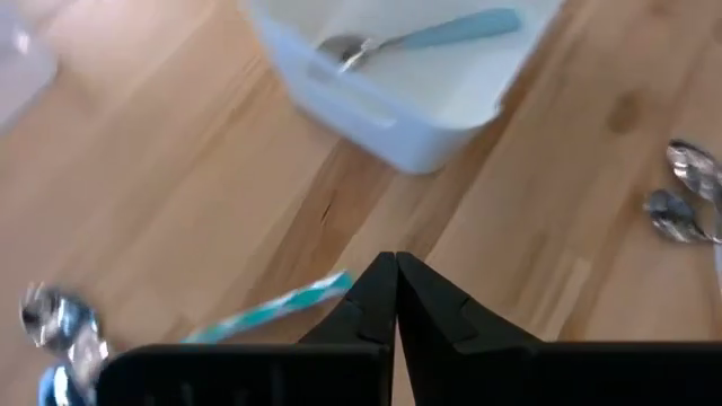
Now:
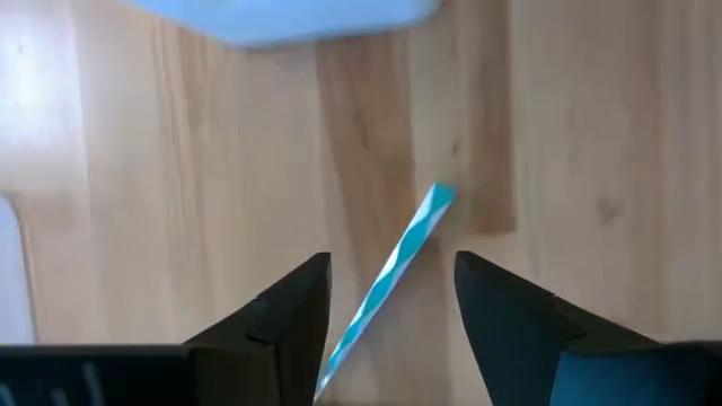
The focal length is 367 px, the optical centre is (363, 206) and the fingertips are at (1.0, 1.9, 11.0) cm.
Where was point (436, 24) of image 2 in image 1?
[416, 181]
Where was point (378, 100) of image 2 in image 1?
[351, 196]
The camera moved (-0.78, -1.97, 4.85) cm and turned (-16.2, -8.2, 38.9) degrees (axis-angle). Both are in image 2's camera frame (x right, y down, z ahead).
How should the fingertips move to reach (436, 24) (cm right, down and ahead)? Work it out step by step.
Match in image 1: (416, 181)
Lens distortion: small
Without the rotation = (416, 181) rotated by (16.2, 8.2, -38.9) degrees = (406, 28)
Parallax in x = 406 − 436 = -30 px
Pixels from centre = 406 − 363 = 43 px
Depth = (focal length × move right − pixels from centre × move ahead) ÷ parallax = (367 × (-0.78) − 43 × 4.85) ÷ (-30) = (-286.26 − 208.55) ÷ (-30) = -494.81 ÷ (-30) = 16.5 cm
Right of the camera = (x − centre x) × depth ÷ focal length = (436 − 363) × 16.5 ÷ 367 = 3.3 cm
Down from the camera = (y − centre y) × depth ÷ focal length = (24 − 206) × 16.5 ÷ 367 = -8.2 cm
Offset = (right, down, depth) − fingertips = (3.3, -8.2, 16.5) − (1.0, 1.9, 11.0) = (2.3, -10.1, 5.5) cm
Is that point where the fingertips would close? no
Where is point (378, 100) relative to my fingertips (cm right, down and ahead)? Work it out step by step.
Match in image 1: (351, 196)
Lens distortion: small
Without the rotation = (351, 196) rotated by (16.2, 8.2, -38.9) degrees = (361, 89)
Parallax in x = 361 − 378 = -17 px
Pixels from centre = 361 − 363 = -2 px
Depth = (focal length × move right − pixels from centre × move ahead) ÷ parallax = (367 × (-0.78) − (-2) × 4.85) ÷ (-17) = (-286.26 − (-9.7)) ÷ (-17) = -276.56 ÷ (-17) = 16.3 cm
Right of the camera = (x − centre x) × depth ÷ focal length = (378 − 363) × 16.3 ÷ 367 = 0.7 cm
Down from the camera = (y − centre y) × depth ÷ focal length = (100 − 206) × 16.3 ÷ 367 = -4.7 cm
Offset = (right, down, depth) − fingertips = (0.7, -4.7, 16.3) − (1.0, 1.9, 11.0) = (-0.3, -6.6, 5.3) cm
Is that point where the fingertips would close? no
